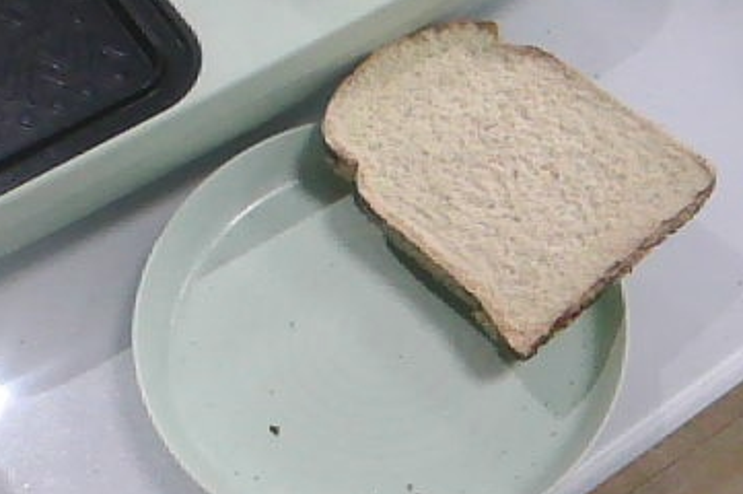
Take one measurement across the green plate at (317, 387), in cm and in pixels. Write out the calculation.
True size ≈ 17.7 cm
Edge pixels: (150, 256), (565, 472)
Size in pixels = √((565 - 150)² + (472 - 256)²) = 468 px
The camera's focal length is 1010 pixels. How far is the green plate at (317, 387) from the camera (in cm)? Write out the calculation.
Depth = focal length × true size / size in pixels = 1010 × 17.7 / 468 = 38.2 cm
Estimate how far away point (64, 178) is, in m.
0.361
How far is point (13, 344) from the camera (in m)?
0.396
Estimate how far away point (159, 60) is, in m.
0.380
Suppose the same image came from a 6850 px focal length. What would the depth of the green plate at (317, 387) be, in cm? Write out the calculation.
Depth = focal length × true size / size in pixels = 6850 × 17.7 / 468 = 259.1 cm
